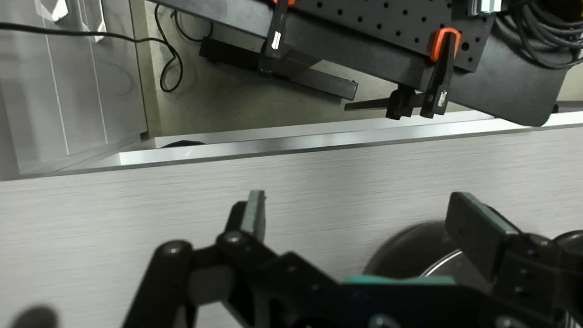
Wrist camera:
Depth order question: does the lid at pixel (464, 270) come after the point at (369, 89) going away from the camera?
No

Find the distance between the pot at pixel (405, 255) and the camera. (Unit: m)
0.45 m

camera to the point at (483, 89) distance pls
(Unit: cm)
46 cm

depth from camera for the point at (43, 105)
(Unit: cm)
58 cm

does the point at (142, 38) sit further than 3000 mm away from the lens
No

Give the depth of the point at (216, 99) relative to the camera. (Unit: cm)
141 cm

